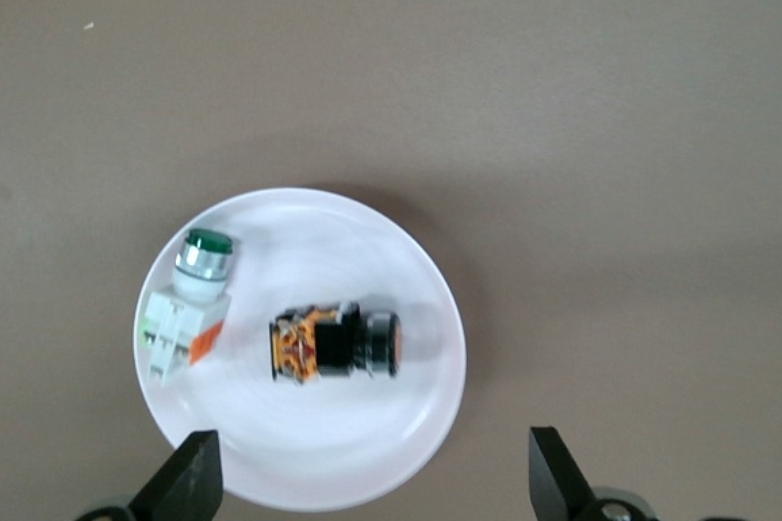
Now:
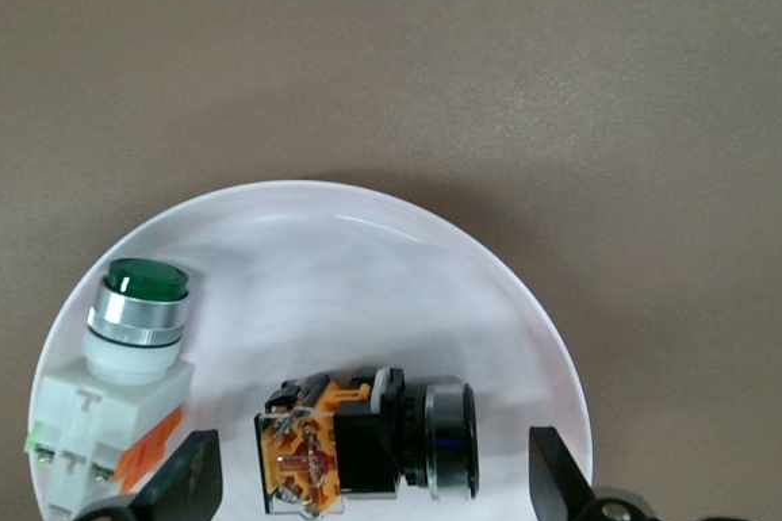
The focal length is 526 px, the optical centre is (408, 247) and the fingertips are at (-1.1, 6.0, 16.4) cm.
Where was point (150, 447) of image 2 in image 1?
[206, 341]
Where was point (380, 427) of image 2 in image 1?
[341, 332]
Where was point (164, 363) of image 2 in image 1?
[217, 291]
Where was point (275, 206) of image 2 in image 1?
[286, 202]
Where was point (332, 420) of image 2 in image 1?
[313, 327]
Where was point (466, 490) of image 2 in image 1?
[387, 373]
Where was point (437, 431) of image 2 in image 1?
[373, 338]
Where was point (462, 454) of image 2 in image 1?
[386, 349]
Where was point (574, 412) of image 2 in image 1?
[456, 335]
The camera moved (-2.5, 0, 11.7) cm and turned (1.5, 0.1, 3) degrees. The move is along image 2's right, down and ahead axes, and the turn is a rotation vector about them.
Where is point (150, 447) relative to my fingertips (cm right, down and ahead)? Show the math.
Same point in image 1: (206, 341)
Lens distortion: small
With the camera's turn undone = (206, 341) rotated by (-1.5, -0.1, -3) degrees = (209, 366)
Parallax in y = 366 - 447 = -81 px
Pixels from centre = 366 - 247 = 119 px
Depth = (focal length * move down - pixels from centre * move ahead) / parallax = (526 * 0 - 119 * 11.7) / (-81) = (0 - 1392.3) / (-81) = -1392.3 / (-81) = 17.2 cm
Right of the camera = (x - centre x) * depth / focal length = (150 - 408) * 17.2 / 526 = -8.4 cm
Down from the camera = (y - centre y) * depth / focal length = (447 - 247) * 17.2 / 526 = 6.5 cm
Offset = (right, down, depth) - fingertips = (-8.4, 6.5, 17.2) - (-1.1, 6.0, 16.4) = (-7.3, 0.5, 0.8) cm
Between the fingers? no
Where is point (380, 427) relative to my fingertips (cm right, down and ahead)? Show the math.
Same point in image 1: (341, 332)
Lens distortion: small
With the camera's turn undone = (341, 332) rotated by (-1.5, -0.1, -3) degrees = (345, 350)
Parallax in y = 350 - 427 = -77 px
Pixels from centre = 350 - 247 = 103 px
Depth = (focal length * move down - pixels from centre * move ahead) / parallax = (526 * 0 - 103 * 11.7) / (-77) = (0 - 1205.1) / (-77) = -1205.1 / (-77) = 15.7 cm
Right of the camera = (x - centre x) * depth / focal length = (380 - 408) * 15.7 / 526 = -0.8 cm
Down from the camera = (y - centre y) * depth / focal length = (427 - 247) * 15.7 / 526 = 5.4 cm
Offset = (right, down, depth) - fingertips = (-0.8, 5.4, 15.7) - (-1.1, 6.0, 16.4) = (0.3, -0.6, -0.7) cm
Between the fingers? yes
